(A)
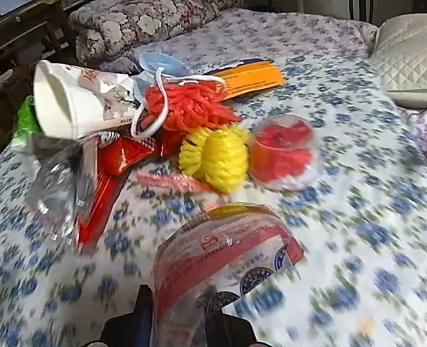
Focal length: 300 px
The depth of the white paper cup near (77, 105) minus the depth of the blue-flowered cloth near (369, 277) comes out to 0.04 m.
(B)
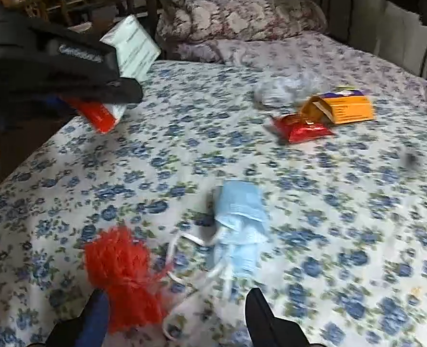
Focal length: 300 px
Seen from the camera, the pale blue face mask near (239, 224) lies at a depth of 0.19 m.
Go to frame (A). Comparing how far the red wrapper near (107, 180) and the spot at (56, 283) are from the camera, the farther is the red wrapper near (107, 180).
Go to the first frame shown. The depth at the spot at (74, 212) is 0.18 m.
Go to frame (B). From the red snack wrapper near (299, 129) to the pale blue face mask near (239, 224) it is 0.15 m.
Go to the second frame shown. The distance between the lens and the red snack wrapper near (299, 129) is 0.29 m.
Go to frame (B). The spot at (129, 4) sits 2.38 m from the camera.
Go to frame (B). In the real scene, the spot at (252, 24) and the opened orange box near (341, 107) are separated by 1.12 m, point to point.
